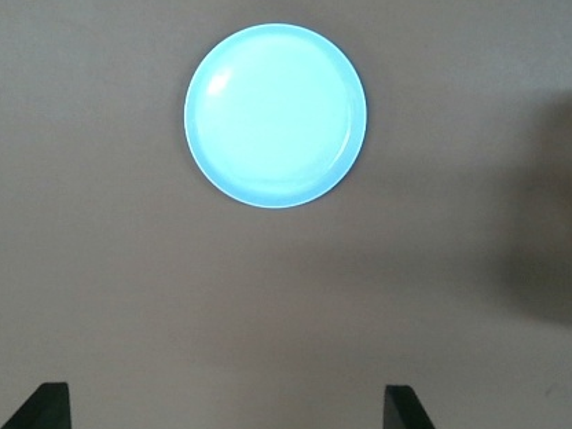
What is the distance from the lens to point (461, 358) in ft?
2.045

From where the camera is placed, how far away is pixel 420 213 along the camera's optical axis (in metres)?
0.589

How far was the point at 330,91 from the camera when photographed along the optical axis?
1.817ft

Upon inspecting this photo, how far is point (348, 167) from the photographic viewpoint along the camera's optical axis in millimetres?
560

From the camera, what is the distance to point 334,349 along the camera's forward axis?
61.5cm

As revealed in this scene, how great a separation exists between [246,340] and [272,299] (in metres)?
0.058

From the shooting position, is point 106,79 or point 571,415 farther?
point 571,415

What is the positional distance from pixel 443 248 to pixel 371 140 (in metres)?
0.144

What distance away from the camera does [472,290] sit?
608 millimetres

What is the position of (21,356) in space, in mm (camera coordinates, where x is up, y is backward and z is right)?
(-165, -602, -307)

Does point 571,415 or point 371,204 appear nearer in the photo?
point 371,204

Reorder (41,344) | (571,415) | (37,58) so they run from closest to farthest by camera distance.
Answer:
(37,58) < (41,344) < (571,415)

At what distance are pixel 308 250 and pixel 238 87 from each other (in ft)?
0.629

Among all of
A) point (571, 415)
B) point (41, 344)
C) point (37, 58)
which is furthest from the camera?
point (571, 415)

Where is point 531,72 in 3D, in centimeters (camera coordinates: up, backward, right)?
(14.8, -56.4, 25.5)

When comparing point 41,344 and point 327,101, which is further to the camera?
point 41,344

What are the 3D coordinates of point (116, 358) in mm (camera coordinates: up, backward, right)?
(-166, -606, -196)

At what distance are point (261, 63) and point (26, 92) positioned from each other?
9.80 inches

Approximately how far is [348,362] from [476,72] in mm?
347

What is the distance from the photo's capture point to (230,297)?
0.598 m

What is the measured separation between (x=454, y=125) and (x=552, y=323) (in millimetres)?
257

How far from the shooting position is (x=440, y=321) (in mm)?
613

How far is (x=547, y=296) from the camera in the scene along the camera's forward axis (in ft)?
2.011
